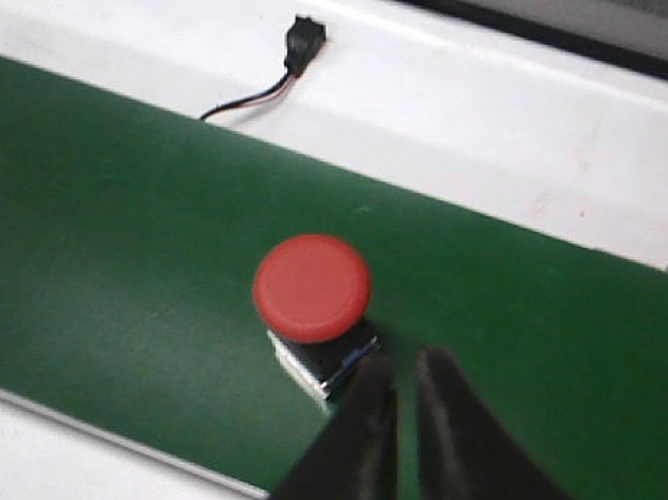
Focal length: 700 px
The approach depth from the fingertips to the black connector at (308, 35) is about 0.356 m.
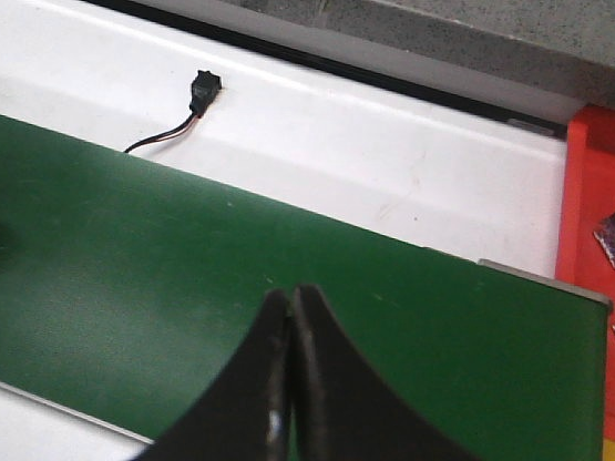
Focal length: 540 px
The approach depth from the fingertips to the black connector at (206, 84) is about 0.356 m.
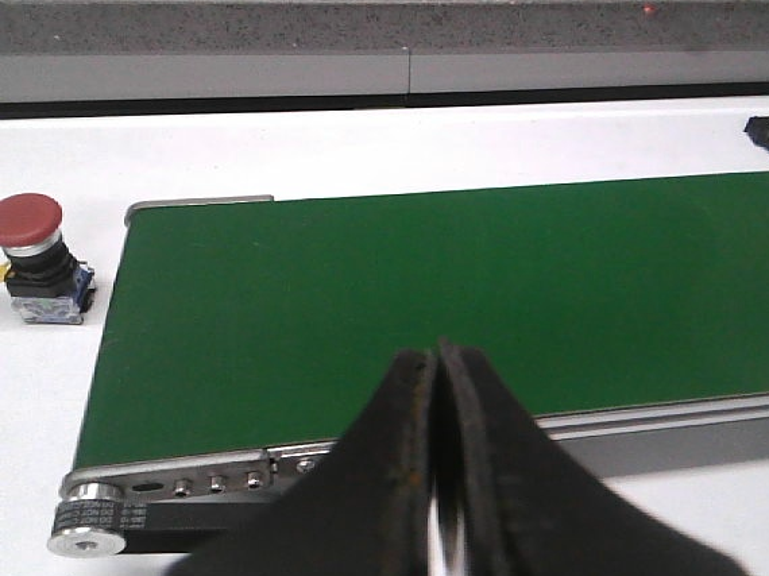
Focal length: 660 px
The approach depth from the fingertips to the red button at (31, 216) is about 0.241 m.
